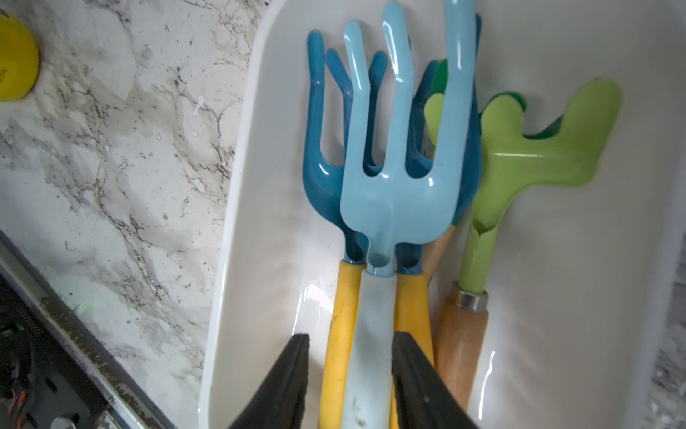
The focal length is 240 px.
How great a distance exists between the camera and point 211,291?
18.3cm

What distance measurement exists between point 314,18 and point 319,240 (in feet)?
0.38

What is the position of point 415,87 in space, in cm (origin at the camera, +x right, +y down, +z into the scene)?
(4.4, -7.1, 14.5)

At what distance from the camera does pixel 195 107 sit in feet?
0.60

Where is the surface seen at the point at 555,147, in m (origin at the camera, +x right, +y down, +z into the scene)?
(0.095, -0.027, 0.108)

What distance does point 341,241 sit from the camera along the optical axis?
16.5 centimetres

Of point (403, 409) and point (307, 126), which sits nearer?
point (403, 409)

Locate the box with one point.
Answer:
(267, 260)

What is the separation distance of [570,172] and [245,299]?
0.16 meters

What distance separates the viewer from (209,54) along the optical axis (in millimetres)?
180

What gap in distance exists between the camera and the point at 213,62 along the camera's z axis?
179 mm

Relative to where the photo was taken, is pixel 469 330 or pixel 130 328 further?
pixel 130 328

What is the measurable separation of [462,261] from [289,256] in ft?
0.35

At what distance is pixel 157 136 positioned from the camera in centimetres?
18.9

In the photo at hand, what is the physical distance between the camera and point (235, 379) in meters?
0.12

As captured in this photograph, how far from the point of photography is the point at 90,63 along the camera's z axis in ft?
0.66

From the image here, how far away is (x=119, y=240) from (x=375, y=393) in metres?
0.22

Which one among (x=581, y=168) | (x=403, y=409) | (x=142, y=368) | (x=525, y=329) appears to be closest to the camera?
(x=403, y=409)
